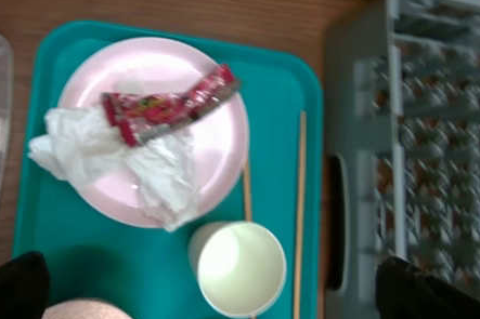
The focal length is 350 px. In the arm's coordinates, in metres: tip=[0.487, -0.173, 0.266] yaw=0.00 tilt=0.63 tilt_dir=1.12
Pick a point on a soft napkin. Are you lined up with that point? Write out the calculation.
Soft napkin: pixel (81, 150)
Where the gripper would land if lowered straight down: (130, 207)
Error right in the image ≈ -0.046 m
Error up in the image ≈ 0.051 m
Image right, in the arm's axes = (cos(yaw), sin(yaw)) = (cos(0.00), sin(0.00)) = (1.000, 0.000)
Image up, in the arm's axes = (-sin(yaw), cos(yaw)) = (0.000, 1.000)
Move = error right × image right + error up × image up = -0.046 × (1.000, 0.000) + 0.051 × (0.000, 1.000) = (-0.046, 0.051) m
Goal = tip + move = (0.487, -0.173) + (-0.046, 0.051) = (0.441, -0.122) m
Length of the move = √((-0.046)² + 0.051²) = 0.069 m
Lined up (within 0.02 m)? 0.069 ≥ 0.02, so no
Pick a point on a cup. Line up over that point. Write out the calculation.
Cup: pixel (236, 250)
Where the gripper would land if lowered straight down: (130, 207)
Error right in the image ≈ 0.084 m
Error up in the image ≈ -0.032 m
Image right, in the arm's axes = (cos(yaw), sin(yaw)) = (cos(0.00), sin(0.00)) = (1.000, 0.000)
Image up, in the arm's axes = (-sin(yaw), cos(yaw)) = (0.000, 1.000)
Move = error right × image right + error up × image up = 0.084 × (1.000, 0.000) + (-0.032) × (0.000, 1.000) = (0.084, -0.032) m
Goal = tip + move = (0.487, -0.173) + (0.084, -0.032) = (0.571, -0.205) m
Length of the move = √(0.084² + (-0.032)²) = 0.090 m
Lined up before moving (within 0.02 m)? 0.090 ≥ 0.02, so no
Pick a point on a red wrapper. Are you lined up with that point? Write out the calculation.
Red wrapper: pixel (146, 115)
Where the gripper would land if lowered straight down: (130, 207)
Error right in the image ≈ 0.008 m
Error up in the image ≈ 0.085 m
Image right, in the arm's axes = (cos(yaw), sin(yaw)) = (cos(0.00), sin(0.00)) = (1.000, 0.000)
Image up, in the arm's axes = (-sin(yaw), cos(yaw)) = (0.000, 1.000)
Move = error right × image right + error up × image up = 0.008 × (1.000, 0.000) + 0.085 × (0.000, 1.000) = (0.008, 0.085) m
Goal = tip + move = (0.487, -0.173) + (0.008, 0.085) = (0.495, -0.088) m
Length of the move = √(0.008² + 0.085²) = 0.085 m
Lined up (within 0.02 m)? 0.085 ≥ 0.02, so no
